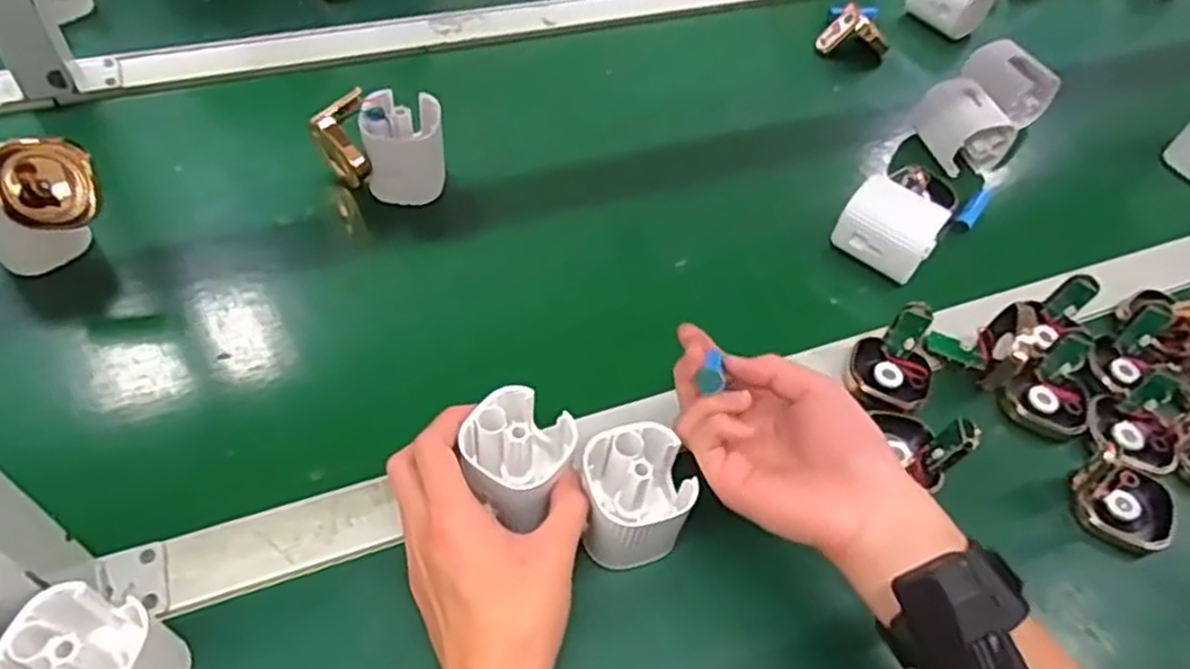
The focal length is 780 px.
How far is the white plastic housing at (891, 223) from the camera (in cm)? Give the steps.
Edges: (847, 202), (932, 250)
True span: about 7.3 cm
Span in the image = sqrt((932 - 847)^2 + (250 - 202)^2) = 98 px
Distance = focal length * true span / span in the image = 780 * 7.3 / 98 = 58.1 cm
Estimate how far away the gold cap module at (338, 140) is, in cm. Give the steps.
Edges: (344, 94), (355, 189)
True span: about 6.9 cm
Span in the image = sqrt((355 - 344)^2 + (189 - 94)^2) = 96 px
Distance = focal length * true span / span in the image = 780 * 6.9 / 96 = 56.1 cm
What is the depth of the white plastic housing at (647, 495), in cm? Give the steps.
Edges: (640, 421), (640, 566)
True span: about 7.7 cm
Span in the image = 566 - 421 = 145 px
Distance = focal length * true span / span in the image = 780 * 7.7 / 145 = 41.4 cm
